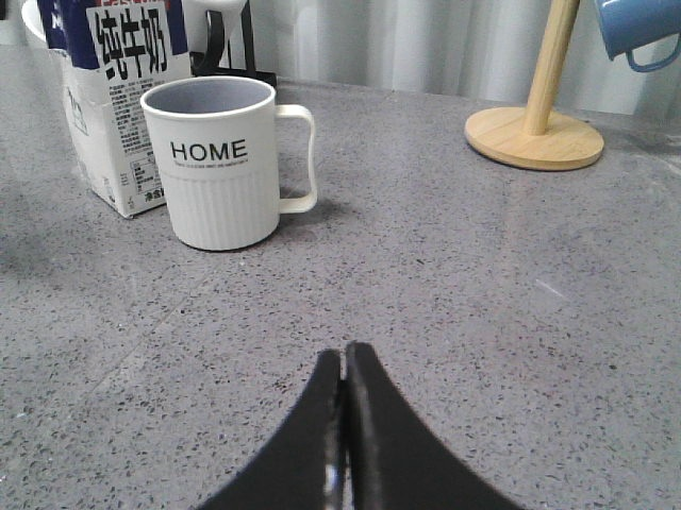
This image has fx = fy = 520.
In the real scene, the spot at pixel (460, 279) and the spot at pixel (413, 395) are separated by 10.1 centimetres, point to point.
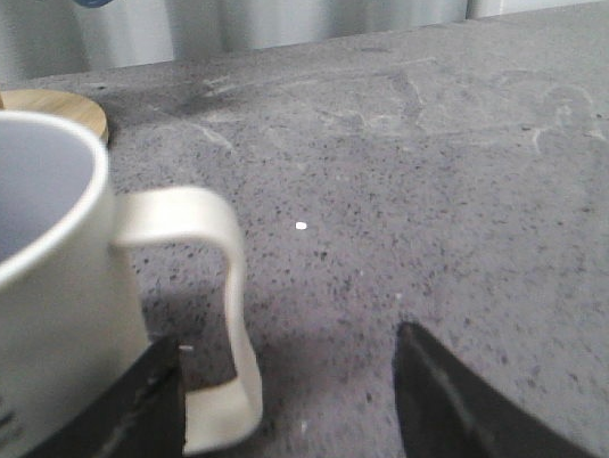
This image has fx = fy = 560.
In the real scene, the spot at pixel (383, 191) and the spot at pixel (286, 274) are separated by 7.7 centimetres, point to point.
